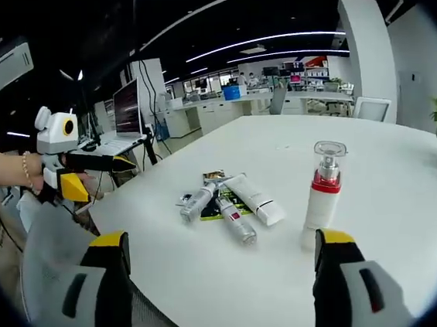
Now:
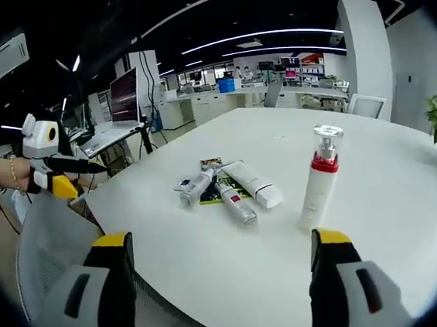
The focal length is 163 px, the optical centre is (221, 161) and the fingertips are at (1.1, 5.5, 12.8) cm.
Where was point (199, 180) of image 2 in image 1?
[199, 196]
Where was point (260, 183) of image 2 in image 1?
[261, 199]
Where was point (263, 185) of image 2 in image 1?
[264, 202]
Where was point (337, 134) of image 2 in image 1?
[339, 152]
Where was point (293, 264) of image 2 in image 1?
[292, 283]
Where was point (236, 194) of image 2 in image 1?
[236, 211]
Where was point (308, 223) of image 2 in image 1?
[310, 242]
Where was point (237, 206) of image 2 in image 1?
[237, 223]
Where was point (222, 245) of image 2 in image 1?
[221, 263]
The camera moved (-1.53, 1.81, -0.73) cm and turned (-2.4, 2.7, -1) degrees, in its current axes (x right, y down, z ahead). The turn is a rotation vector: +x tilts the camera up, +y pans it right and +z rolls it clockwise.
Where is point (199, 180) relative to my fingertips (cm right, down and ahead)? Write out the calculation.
Same point in image 1: (199, 196)
Lens distortion: small
Corrected for the turn = (199, 196) rotated by (2.4, -2.7, 1) degrees = (191, 189)
Disparity in y = 189 − 180 = 9 px, too small to triangulate
Depth ≈ 35.9 cm
Right of the camera ≈ -5.0 cm
Down from the camera ≈ 4.3 cm
From the fingertips = (right, down, depth) − fingertips = (-5.0, 4.3, 35.9) − (1.1, 5.5, 12.8) = (-6.1, -1.2, 23.1) cm
Between the fingers? no
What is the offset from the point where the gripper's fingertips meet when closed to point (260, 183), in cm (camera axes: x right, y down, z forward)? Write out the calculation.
Same point in image 1: (261, 199)
Lens distortion: small
Corrected for the turn = (261, 199) rotated by (2.4, -2.7, 1) degrees = (252, 192)
Disparity in y = 192 − 183 = 9 px, too small to triangulate
Depth ≈ 31.6 cm
Right of the camera ≈ 7.7 cm
Down from the camera ≈ 4.4 cm
From the fingertips = (right, down, depth) − fingertips = (7.7, 4.4, 31.6) − (1.1, 5.5, 12.8) = (6.6, -1.1, 18.8) cm
Between the fingers? no
